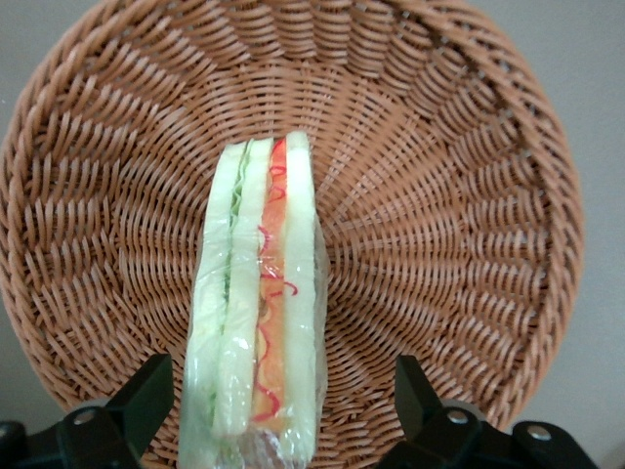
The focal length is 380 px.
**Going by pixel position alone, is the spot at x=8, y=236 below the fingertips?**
no

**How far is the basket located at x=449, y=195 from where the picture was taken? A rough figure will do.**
220 millimeters

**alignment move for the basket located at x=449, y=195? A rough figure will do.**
91 millimeters right, 67 millimeters up

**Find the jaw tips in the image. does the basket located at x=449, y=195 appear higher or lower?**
higher

